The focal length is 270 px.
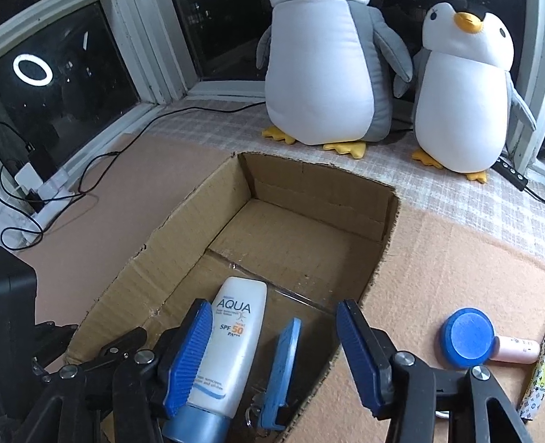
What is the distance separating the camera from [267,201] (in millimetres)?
300

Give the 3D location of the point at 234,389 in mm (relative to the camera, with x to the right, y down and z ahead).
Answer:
(-26, 112, 156)

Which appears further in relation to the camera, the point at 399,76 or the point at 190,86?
the point at 190,86

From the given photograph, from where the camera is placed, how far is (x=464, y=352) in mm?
151

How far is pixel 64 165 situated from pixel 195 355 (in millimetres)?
597

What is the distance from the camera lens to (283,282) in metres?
0.23

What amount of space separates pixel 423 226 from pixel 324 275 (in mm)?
119

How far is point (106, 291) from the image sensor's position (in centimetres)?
18.7

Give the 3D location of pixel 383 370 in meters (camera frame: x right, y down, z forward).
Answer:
(0.033, 0.043, 0.066)

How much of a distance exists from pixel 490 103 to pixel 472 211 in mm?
125

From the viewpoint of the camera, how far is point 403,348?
0.590 feet

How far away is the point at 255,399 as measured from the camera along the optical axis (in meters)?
0.17

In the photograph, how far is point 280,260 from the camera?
247mm

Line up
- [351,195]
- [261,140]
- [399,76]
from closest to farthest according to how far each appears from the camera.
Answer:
[351,195] → [399,76] → [261,140]

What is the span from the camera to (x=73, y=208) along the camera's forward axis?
39.6cm

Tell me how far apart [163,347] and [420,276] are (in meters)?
0.22

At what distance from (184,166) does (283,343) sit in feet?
1.01

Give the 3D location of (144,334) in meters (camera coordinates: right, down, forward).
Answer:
(-0.115, 0.100, 0.210)

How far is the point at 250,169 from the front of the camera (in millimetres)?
285

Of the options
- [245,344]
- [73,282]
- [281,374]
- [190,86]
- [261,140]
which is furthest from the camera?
[190,86]

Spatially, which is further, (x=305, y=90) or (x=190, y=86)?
(x=190, y=86)

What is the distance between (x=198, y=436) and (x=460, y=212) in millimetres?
321

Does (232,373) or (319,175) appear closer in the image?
(232,373)
